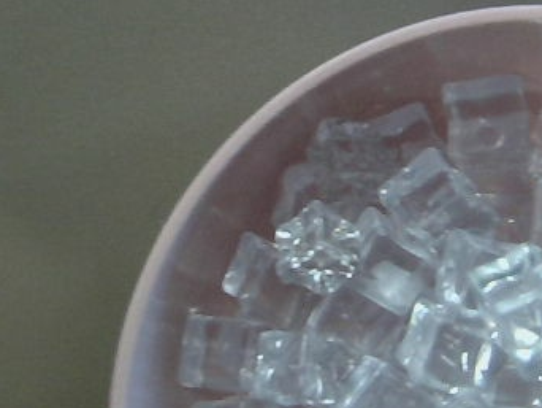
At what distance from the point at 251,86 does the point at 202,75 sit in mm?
18

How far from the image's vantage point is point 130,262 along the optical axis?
269 mm

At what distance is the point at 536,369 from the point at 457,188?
5.5 cm

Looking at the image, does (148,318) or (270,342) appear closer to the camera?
(148,318)

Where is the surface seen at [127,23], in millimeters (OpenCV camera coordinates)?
(-52, -66, 260)

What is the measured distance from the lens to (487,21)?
0.547ft

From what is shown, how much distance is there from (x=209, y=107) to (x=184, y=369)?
9.5 cm

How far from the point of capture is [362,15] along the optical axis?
0.262 meters

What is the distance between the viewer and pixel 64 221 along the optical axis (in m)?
0.267

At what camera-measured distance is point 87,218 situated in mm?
267

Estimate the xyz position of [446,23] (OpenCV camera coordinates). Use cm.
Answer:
(4.0, -4.1, 16.6)

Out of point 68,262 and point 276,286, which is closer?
point 276,286

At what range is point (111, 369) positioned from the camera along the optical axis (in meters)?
0.273

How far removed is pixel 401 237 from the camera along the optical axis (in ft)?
0.712

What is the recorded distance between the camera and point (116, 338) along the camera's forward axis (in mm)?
272

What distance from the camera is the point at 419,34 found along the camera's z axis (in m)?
0.166

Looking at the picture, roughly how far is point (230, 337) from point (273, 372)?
16 millimetres

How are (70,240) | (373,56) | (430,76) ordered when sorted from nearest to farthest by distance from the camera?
1. (373,56)
2. (430,76)
3. (70,240)

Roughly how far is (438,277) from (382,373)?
0.032m

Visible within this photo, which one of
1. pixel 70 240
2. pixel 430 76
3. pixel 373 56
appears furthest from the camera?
pixel 70 240

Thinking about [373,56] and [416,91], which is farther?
[416,91]

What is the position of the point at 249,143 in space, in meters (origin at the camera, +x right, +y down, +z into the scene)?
(-0.005, -0.014, 0.172)

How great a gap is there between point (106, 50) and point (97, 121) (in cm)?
2.6
